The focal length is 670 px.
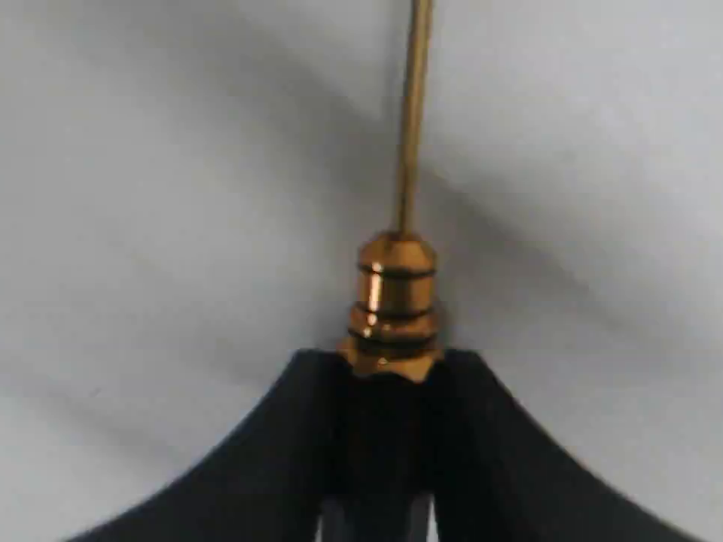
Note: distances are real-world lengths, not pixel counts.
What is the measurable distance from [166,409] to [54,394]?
23 millimetres

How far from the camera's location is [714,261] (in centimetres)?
11.7

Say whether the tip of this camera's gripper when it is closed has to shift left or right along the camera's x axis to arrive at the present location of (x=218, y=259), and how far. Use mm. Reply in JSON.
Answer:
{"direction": "left", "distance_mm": 30}

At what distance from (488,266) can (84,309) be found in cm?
7.6

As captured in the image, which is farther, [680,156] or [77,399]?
[77,399]

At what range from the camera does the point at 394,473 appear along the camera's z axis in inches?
4.24

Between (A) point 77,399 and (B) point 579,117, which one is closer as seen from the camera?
(B) point 579,117

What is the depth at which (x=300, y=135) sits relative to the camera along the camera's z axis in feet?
0.367

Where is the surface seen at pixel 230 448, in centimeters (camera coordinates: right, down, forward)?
(-1.6, 2.1, 8.2)

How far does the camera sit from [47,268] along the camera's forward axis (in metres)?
0.126

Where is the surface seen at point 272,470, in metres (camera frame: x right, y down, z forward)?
(-0.010, 0.022, 0.077)

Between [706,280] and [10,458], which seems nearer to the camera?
[706,280]

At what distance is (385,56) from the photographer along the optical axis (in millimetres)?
105

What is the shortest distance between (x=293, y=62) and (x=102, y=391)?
77mm

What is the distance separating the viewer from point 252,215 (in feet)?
0.389

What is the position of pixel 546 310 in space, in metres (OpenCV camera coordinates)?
(0.034, 0.007, 0.123)

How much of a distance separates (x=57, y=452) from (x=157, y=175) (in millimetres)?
68

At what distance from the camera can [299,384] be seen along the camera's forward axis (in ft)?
0.325

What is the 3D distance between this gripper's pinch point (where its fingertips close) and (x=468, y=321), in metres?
0.021

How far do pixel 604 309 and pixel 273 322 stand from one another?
61 mm

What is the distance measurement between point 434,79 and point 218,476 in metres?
0.067

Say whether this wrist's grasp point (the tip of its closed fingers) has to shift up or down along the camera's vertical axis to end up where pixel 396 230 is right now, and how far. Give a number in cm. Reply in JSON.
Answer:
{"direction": "up", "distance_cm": 3.1}

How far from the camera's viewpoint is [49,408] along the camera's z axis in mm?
140

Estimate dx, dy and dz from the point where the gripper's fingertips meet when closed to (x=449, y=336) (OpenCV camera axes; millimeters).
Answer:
(12, -11, 5)

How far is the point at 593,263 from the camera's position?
11.9 cm
